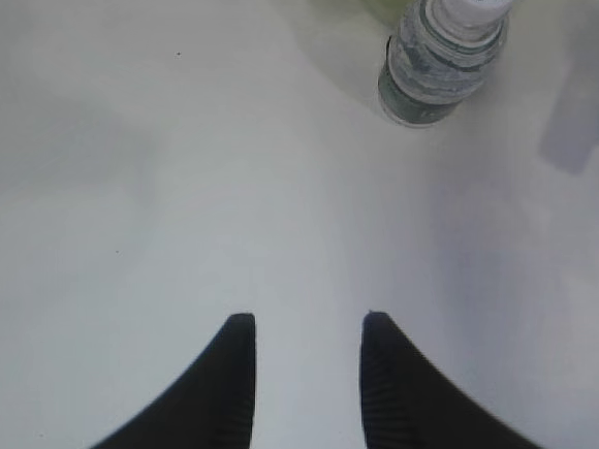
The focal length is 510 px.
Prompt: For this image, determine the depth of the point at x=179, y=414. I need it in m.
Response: 0.077 m

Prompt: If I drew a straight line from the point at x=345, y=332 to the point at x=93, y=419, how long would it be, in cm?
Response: 20.9 cm

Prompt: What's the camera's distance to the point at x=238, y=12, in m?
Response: 0.397 m

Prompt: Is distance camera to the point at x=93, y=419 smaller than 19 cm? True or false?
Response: false

